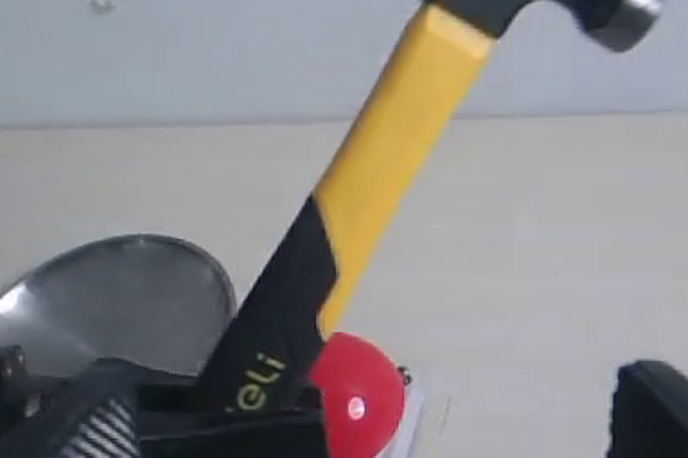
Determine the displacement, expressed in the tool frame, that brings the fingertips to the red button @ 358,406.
left 0.003 m, down 0.205 m, forward 0.304 m
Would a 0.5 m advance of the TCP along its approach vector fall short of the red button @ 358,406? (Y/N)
N
